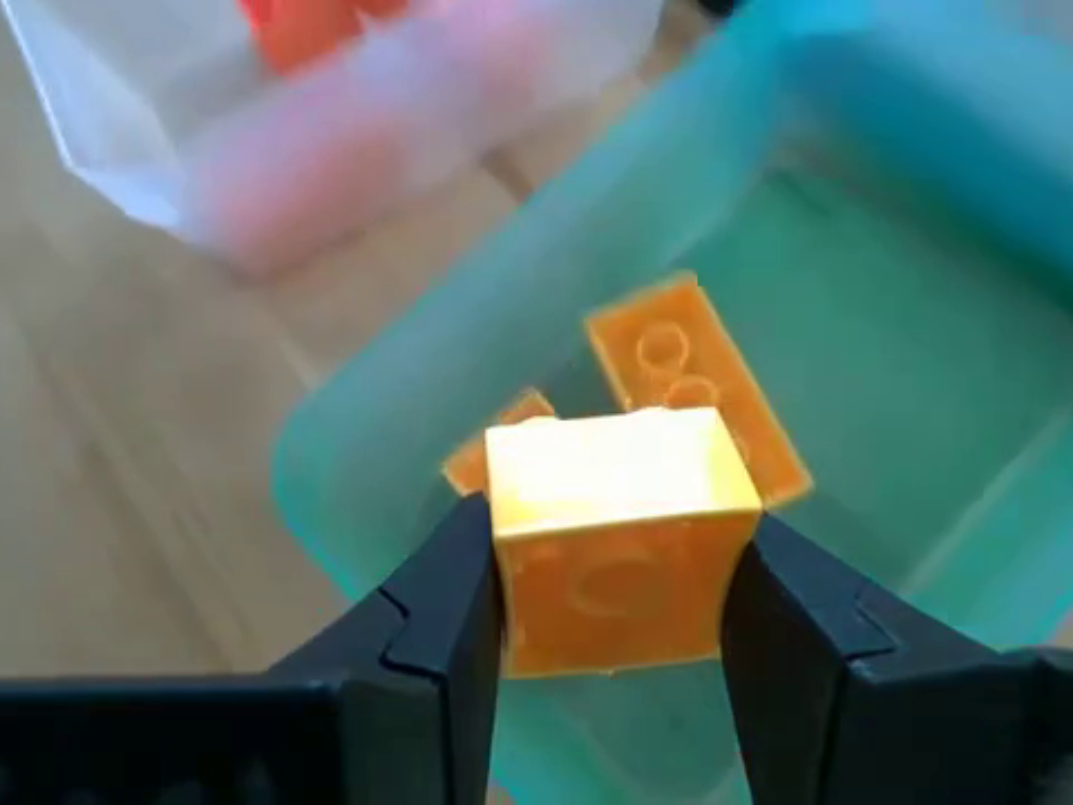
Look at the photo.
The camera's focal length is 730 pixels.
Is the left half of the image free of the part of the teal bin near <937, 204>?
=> yes
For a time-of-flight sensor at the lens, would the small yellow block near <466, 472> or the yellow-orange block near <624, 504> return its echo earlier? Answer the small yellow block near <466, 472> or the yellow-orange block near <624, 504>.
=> the yellow-orange block
